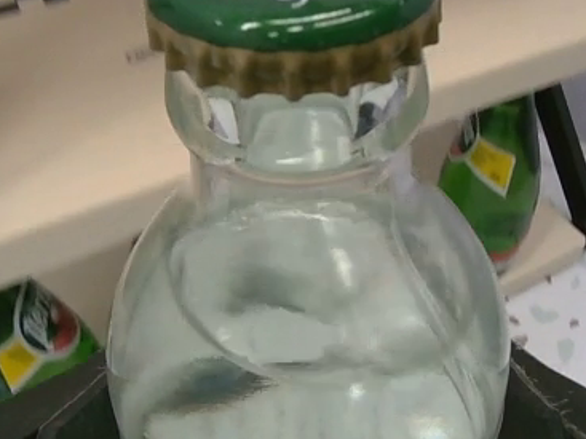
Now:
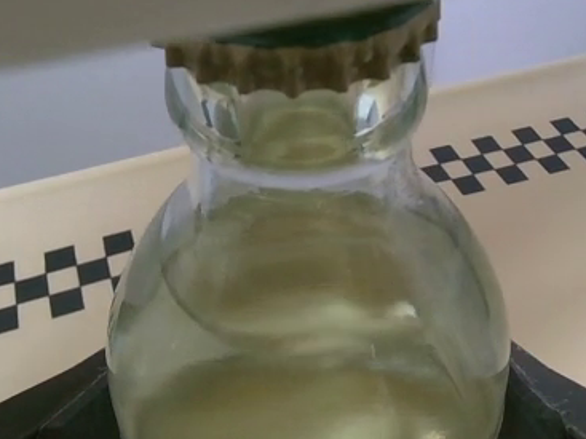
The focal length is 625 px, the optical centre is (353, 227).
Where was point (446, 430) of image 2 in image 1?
moved
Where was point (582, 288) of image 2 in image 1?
out of view
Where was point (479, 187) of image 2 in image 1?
out of view
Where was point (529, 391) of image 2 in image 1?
on the gripper
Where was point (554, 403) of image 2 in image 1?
on the gripper
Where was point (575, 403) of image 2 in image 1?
on the gripper
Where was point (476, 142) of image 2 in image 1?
out of view
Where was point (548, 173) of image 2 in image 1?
out of view
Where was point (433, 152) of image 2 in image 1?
out of view
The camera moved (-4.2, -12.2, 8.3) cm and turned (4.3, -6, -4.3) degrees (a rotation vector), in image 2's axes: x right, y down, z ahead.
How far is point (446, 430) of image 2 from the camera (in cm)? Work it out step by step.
Same point in image 1: it moved, so can't triangulate
Estimated depth ≈ 8.5 cm
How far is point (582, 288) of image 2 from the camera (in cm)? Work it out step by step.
Same point in image 1: out of view, so can't triangulate
Estimated depth ≈ 25.3 cm
